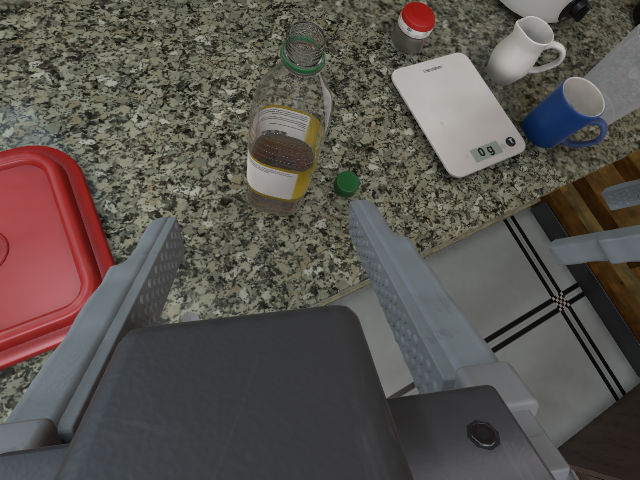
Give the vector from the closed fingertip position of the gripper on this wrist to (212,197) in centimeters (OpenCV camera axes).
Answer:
(-12.6, -5.3, 35.5)

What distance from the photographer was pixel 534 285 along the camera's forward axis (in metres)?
1.539

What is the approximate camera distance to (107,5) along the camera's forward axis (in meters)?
0.589

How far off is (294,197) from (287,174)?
60 mm

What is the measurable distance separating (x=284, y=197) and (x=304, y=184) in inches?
1.50

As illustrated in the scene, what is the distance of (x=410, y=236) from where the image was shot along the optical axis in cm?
56.4

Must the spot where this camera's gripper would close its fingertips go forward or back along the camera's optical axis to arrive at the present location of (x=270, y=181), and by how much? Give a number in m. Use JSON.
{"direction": "forward", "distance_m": 0.269}

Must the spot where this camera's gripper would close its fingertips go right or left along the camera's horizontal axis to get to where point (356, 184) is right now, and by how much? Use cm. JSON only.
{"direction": "right", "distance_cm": 7.7}

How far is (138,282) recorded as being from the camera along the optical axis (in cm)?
11.6

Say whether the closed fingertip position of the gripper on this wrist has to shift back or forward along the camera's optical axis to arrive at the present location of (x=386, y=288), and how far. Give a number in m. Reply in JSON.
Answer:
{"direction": "back", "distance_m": 0.049}

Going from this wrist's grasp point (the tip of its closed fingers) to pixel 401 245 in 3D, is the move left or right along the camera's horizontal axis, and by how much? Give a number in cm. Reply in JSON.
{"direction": "right", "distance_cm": 5.1}

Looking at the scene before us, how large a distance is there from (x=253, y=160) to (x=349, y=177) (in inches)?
7.34

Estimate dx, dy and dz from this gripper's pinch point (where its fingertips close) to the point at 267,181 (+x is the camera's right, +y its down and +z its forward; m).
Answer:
(-0.038, -0.062, 0.271)

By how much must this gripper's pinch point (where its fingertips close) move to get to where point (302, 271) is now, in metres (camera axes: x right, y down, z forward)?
(0.000, 0.050, 0.346)

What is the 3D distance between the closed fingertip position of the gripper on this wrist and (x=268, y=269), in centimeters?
34.4

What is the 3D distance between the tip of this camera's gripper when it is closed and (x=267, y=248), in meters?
0.351

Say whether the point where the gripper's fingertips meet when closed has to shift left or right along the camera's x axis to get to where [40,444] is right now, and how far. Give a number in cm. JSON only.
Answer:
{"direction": "left", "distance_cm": 2.7}

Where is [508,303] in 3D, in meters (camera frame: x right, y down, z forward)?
(0.749, 0.252, 1.489)

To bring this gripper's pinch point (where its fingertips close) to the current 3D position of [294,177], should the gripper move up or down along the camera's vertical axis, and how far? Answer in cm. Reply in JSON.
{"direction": "up", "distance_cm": 6.4}

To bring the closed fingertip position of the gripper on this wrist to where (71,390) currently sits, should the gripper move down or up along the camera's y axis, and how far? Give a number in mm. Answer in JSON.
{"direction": "down", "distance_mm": 38}
